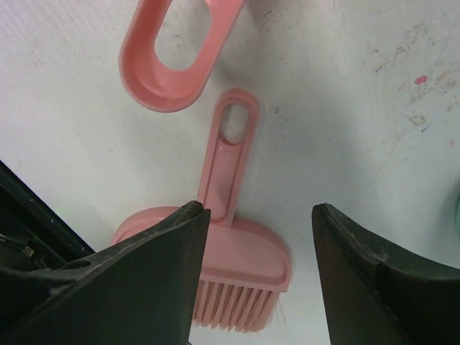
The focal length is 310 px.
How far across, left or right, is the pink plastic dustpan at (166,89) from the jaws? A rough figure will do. Something like 3 centimeters left.
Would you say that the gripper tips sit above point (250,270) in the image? Yes.
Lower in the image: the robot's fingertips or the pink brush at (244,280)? In the image, the pink brush at (244,280) appears lower than the robot's fingertips.
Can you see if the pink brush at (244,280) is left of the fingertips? yes
